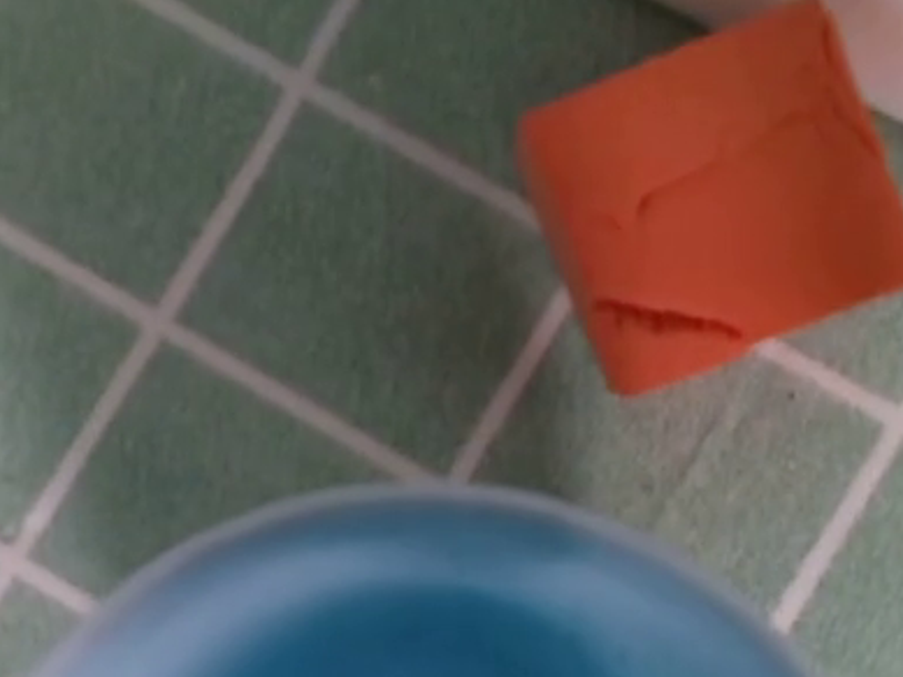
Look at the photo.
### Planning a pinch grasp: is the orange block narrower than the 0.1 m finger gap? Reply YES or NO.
YES

